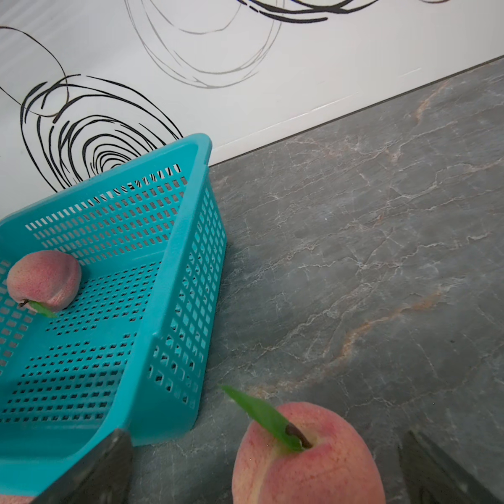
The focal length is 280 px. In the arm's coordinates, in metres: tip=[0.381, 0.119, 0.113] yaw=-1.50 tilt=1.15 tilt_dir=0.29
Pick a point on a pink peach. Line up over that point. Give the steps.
Pink peach: pixel (332, 473)
Where the gripper would land: (319, 431)
Offset right in the picture ≈ 0.007 m
Offset up in the picture ≈ -0.016 m
Picture right, in the arm's axes = (cos(yaw), sin(yaw)) = (cos(-1.50), sin(-1.50)) = (0.071, -0.997)
Picture up, in the arm's axes = (-sin(yaw), cos(yaw)) = (0.997, 0.071)
Move = offset right × picture right + offset up × picture up = 0.007 × (0.071, -0.997) + (-0.016) × (0.997, 0.071) = (-0.015, -0.008) m
Target = tip + move = (0.381, 0.119) + (-0.015, -0.008) = (0.366, 0.111) m
Distance to move = √((-0.015)² + (-0.008)²) = 0.017 m
Already lined up (within 0.02 m)? 0.017 < 0.02, so yes
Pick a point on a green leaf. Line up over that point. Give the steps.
Green leaf: pixel (271, 421)
Where the gripper would land: (319, 431)
Offset right in the picture ≈ -0.019 m
Offset up in the picture ≈ 0.003 m
Picture right, in the arm's axes = (cos(yaw), sin(yaw)) = (cos(-1.50), sin(-1.50)) = (0.071, -0.997)
Picture up, in the arm's axes = (-sin(yaw), cos(yaw)) = (0.997, 0.071)
Move = offset right × picture right + offset up × picture up = -0.019 × (0.071, -0.997) + 0.003 × (0.997, 0.071) = (0.002, 0.019) m
Target = tip + move = (0.381, 0.119) + (0.002, 0.019) = (0.383, 0.138) m
Distance to move = √(0.002² + 0.019²) = 0.019 m
Already lined up (within 0.02 m)? 0.019 < 0.02, so yes
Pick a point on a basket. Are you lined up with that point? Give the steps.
Basket: pixel (2, 389)
Where the gripper would land: (319, 431)
Offset right in the picture ≈ -0.390 m
Offset up in the picture ≈ 0.055 m
Picture right, in the arm's axes = (cos(yaw), sin(yaw)) = (cos(-1.50), sin(-1.50)) = (0.071, -0.997)
Picture up, in the arm's axes = (-sin(yaw), cos(yaw)) = (0.997, 0.071)
Move = offset right × picture right + offset up × picture up = -0.390 × (0.071, -0.997) + 0.055 × (0.997, 0.071) = (0.027, 0.393) m
Target = tip + move = (0.381, 0.119) + (0.027, 0.393) = (0.408, 0.512) m
Distance to move = √(0.027² + 0.393²) = 0.394 m
Lined up (within 0.02 m)? 0.394 ≥ 0.02, so no
